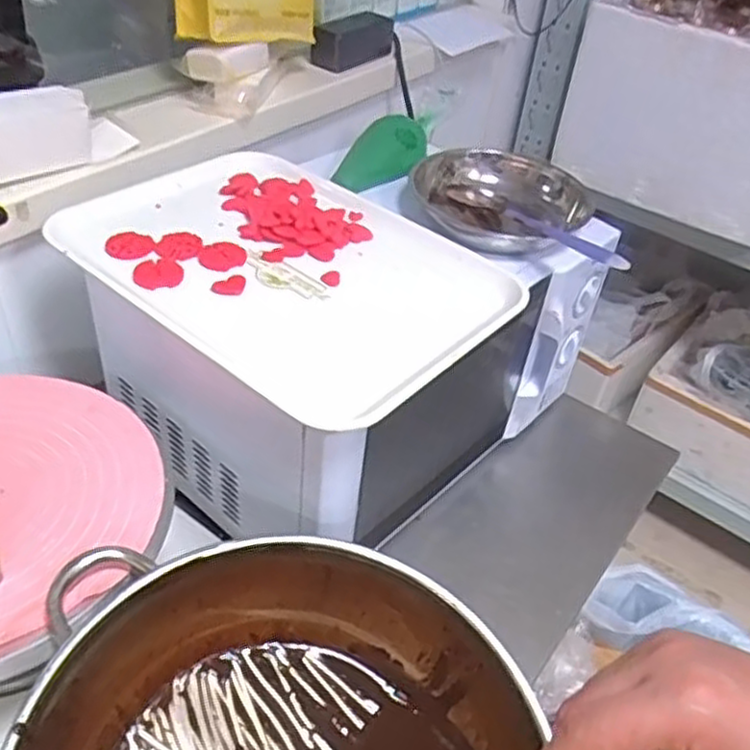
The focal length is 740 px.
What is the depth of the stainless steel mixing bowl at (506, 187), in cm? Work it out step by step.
Edge pixels: (409, 179), (592, 216)
True span ~ 19.9 cm
Span in the image = sqrt((592 - 409)**2 + (216 - 179)**2) = 187 px
Distance from the camera = focal length * true span / span in the image = 740 * 19.9 / 187 = 78.7 cm
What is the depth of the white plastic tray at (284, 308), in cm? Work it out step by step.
Edge pixels: (44, 226), (525, 305)
True span ~ 43.9 cm
Span in the image = sqrt((525 - 44)**2 + (305 - 226)**2) = 487 px
Distance from the camera = focal length * true span / span in the image = 740 * 43.9 / 487 = 66.7 cm
